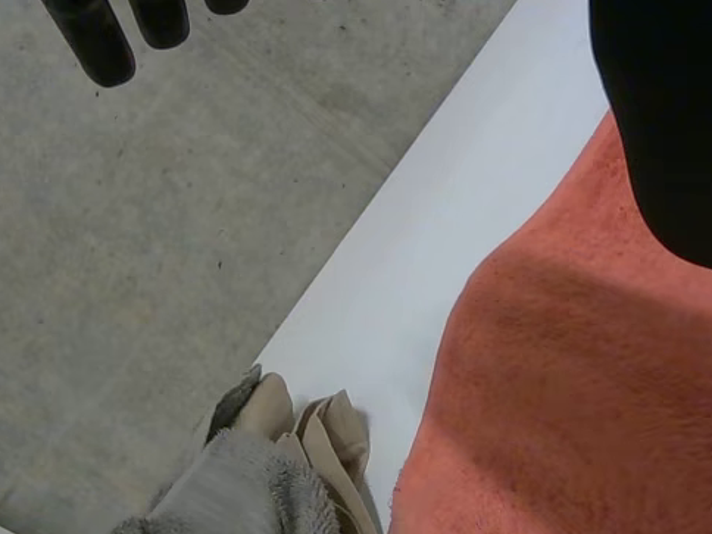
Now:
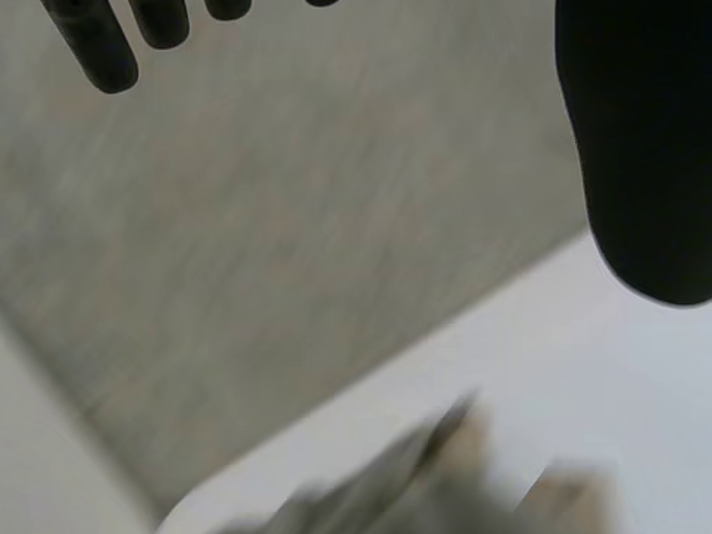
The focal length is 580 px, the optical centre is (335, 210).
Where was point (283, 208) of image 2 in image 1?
[108, 253]
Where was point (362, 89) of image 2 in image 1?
[137, 121]
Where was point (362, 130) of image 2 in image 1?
[152, 157]
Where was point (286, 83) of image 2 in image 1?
[63, 142]
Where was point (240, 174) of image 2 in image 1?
[55, 239]
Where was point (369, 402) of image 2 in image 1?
hidden
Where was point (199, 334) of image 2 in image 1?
[77, 395]
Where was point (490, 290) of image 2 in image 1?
[329, 252]
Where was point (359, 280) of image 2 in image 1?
[206, 289]
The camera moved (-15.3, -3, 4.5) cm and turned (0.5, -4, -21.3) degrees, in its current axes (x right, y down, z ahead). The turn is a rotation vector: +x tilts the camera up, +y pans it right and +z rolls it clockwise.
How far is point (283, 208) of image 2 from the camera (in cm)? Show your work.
Match in image 1: (108, 253)
Lens distortion: small
Corrected for the turn = (108, 253) rotated by (-0.5, 4, 21.3) degrees = (152, 181)
Parallax in x = 152 - 283 = -131 px
Pixels from centre = 152 - 335 = -183 px
Depth = (focal length * move right - pixels from centre * move ahead) / parallax = (580 * (-15.3) - (-183) * 4.5) / (-131) = (-8874 - (-823.5)) / (-131) = -8050.5 / (-131) = 61.5 cm
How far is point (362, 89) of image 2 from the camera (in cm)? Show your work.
Match in image 1: (137, 121)
Lens distortion: small
Corrected for the turn = (137, 121) rotated by (-0.5, 4, 21.3) degrees = (224, 71)
Parallax in x = 224 - 362 = -138 px
Pixels from centre = 224 - 335 = -111 px
Depth = (focal length * move right - pixels from centre * move ahead) / parallax = (580 * (-15.3) - (-111) * 4.5) / (-138) = (-8874 - (-499.5)) / (-138) = -8374.5 / (-138) = 60.7 cm
